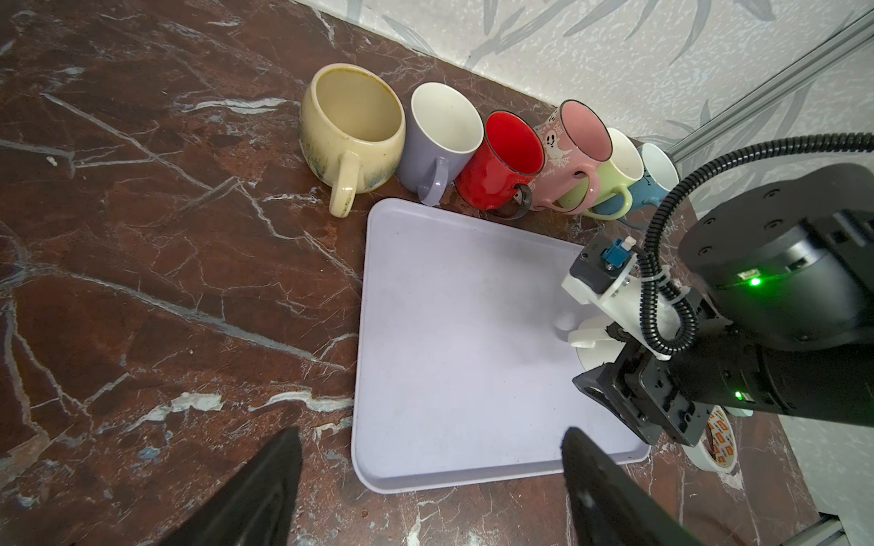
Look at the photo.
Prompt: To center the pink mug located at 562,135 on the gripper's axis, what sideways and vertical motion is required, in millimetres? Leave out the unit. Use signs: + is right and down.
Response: (155, -60)

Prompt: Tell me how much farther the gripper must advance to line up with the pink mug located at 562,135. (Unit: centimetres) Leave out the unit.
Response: 32.7

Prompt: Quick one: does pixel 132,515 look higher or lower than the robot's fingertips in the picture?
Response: Lower

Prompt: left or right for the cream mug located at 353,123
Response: left

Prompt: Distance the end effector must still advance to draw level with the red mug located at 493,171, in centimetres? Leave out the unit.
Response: 30.5

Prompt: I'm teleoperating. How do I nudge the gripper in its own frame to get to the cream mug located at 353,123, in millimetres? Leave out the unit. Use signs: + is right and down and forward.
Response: (-85, -73, 308)

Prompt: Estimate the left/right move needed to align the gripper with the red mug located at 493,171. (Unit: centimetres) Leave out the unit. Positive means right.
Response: 7.1

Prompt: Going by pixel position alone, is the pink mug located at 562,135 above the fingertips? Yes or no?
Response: Yes

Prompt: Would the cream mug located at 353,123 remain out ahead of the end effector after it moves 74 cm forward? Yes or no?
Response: No

